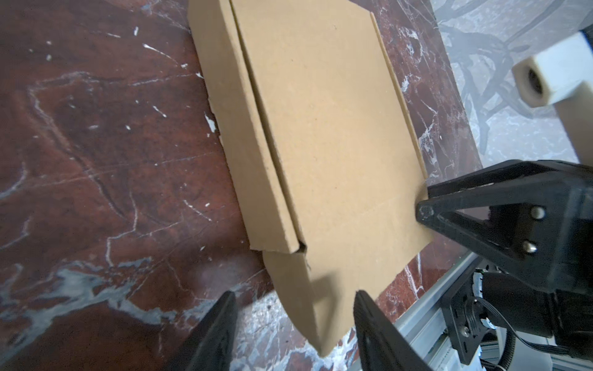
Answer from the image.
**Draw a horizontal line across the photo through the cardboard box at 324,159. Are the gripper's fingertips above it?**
no

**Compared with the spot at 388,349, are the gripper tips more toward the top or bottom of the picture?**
top

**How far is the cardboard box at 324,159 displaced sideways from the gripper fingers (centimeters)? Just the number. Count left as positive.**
-1.6

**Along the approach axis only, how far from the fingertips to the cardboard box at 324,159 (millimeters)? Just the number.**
47

